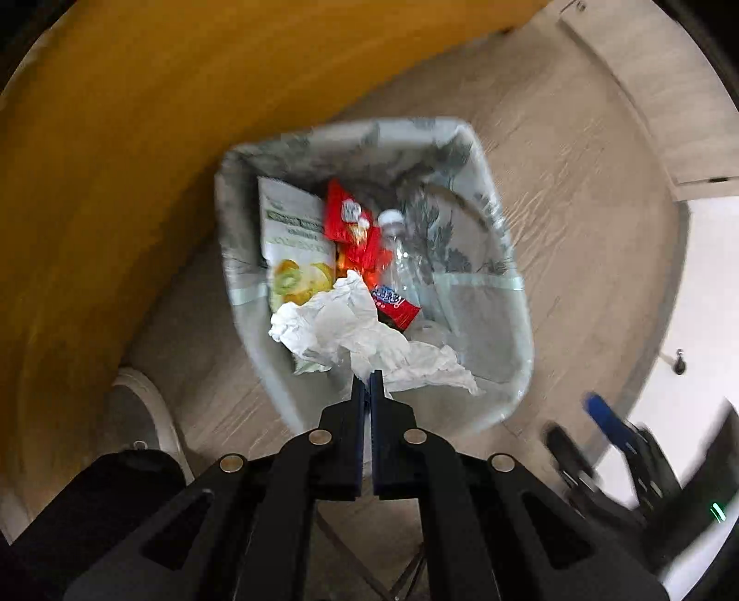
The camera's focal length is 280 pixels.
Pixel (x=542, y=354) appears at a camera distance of 469 mm.
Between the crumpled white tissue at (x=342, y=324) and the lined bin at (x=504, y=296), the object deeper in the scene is the lined bin.
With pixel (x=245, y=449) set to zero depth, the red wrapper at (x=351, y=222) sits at -74 mm.
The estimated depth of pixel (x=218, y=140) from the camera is 170 mm.
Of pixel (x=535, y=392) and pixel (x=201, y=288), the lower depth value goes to pixel (x=201, y=288).
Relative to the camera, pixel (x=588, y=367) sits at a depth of 499 mm.
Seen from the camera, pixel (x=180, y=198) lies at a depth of 192 mm.
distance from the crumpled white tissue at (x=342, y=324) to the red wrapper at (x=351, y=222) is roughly 185 mm
